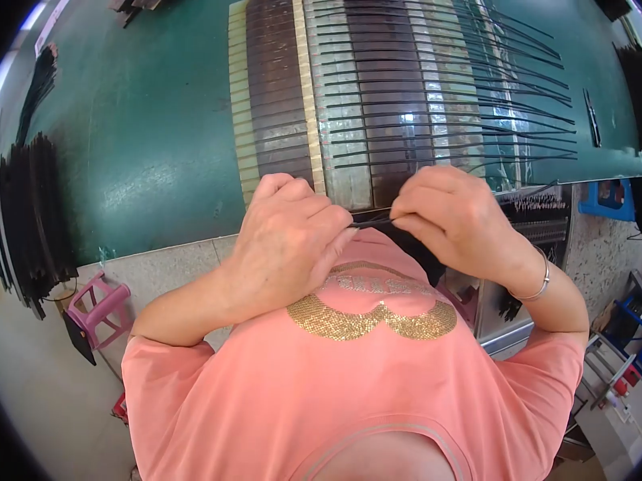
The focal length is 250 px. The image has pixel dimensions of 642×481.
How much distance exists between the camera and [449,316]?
19.3cm

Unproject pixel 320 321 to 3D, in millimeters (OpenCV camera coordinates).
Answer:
(-1, 63, 185)

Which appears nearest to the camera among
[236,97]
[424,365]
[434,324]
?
[424,365]

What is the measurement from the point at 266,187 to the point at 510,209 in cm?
55.4

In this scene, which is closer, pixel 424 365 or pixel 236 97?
pixel 424 365

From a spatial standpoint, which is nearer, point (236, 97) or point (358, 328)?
point (358, 328)

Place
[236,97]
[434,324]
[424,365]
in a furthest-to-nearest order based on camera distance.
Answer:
[236,97] > [434,324] > [424,365]

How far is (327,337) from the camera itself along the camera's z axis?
6.92 inches

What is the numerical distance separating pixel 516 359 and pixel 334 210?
27.9cm

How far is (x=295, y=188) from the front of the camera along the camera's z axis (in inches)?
7.80

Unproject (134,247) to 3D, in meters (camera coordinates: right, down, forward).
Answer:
(-0.268, 0.013, 0.279)

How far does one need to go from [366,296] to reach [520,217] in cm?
49.7

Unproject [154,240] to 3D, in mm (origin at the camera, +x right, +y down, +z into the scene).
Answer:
(-221, 2, 273)

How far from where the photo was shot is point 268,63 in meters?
0.195

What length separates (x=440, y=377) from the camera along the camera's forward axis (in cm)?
15.5

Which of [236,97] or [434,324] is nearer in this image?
[434,324]

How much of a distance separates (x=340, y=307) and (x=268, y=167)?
0.147 meters

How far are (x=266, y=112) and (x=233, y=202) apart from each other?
0.100 metres

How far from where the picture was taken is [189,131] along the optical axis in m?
0.230

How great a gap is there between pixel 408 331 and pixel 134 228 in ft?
1.157

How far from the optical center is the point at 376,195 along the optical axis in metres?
0.236

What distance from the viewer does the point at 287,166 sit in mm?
231

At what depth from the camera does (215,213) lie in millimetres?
257
